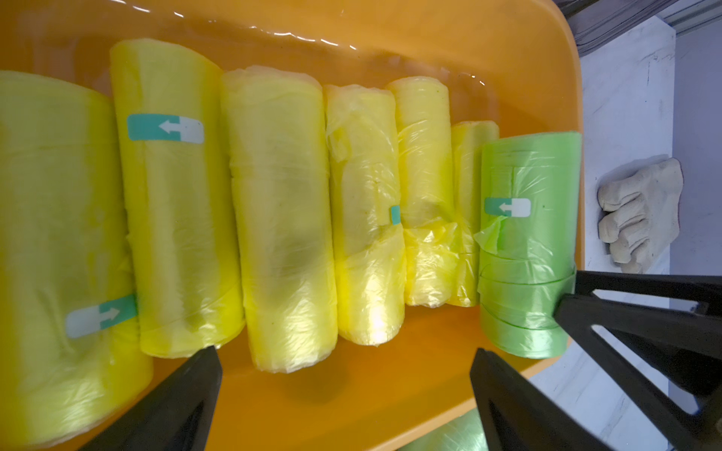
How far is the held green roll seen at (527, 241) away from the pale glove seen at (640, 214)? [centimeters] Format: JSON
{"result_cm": 36.7}
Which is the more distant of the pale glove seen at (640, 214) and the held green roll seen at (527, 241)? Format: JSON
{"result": "pale glove"}
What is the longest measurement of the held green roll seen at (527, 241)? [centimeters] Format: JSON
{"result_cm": 12.7}
